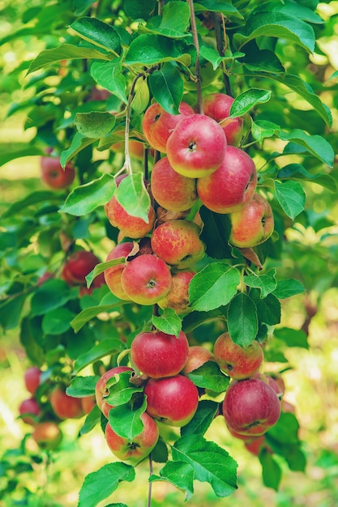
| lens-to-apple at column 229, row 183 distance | 91.0cm. |
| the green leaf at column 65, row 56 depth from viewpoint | 97.3cm. |
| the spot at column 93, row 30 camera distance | 94.9cm. |
